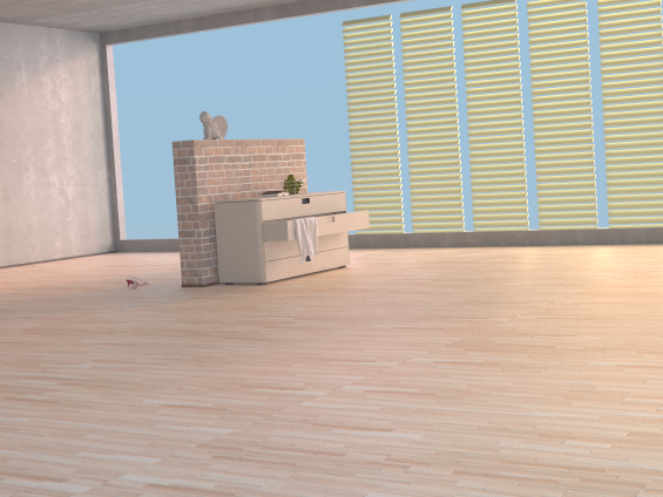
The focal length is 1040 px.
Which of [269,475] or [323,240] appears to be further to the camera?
[323,240]

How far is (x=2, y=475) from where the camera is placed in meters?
2.93

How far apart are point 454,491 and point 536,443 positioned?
0.45 metres

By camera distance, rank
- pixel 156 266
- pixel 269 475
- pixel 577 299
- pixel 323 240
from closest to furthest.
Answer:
pixel 269 475 → pixel 577 299 → pixel 323 240 → pixel 156 266

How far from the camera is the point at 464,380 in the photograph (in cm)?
374

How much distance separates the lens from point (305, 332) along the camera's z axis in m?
5.11

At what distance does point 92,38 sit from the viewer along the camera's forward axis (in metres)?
11.6

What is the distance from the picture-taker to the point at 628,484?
96.1 inches

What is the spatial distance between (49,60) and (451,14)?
441cm

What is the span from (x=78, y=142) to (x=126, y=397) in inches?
317

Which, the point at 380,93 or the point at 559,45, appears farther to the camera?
the point at 380,93

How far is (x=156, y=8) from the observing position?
10273 millimetres

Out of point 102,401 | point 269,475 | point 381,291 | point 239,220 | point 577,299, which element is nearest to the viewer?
point 269,475

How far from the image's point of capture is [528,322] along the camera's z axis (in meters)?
4.93

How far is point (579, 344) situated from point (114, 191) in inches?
330

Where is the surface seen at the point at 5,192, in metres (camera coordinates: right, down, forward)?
(-3.27, -0.56, 10.64)

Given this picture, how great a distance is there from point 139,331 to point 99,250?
639 cm

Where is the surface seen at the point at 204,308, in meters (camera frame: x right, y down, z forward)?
(-0.75, 0.36, 6.29)

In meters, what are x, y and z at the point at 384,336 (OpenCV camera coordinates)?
(0.24, 0.41, 4.81)

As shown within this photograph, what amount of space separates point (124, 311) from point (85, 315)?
0.24 metres

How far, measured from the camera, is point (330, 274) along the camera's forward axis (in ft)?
25.6

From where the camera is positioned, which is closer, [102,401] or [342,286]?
[102,401]

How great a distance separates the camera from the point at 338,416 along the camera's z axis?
3.33 meters
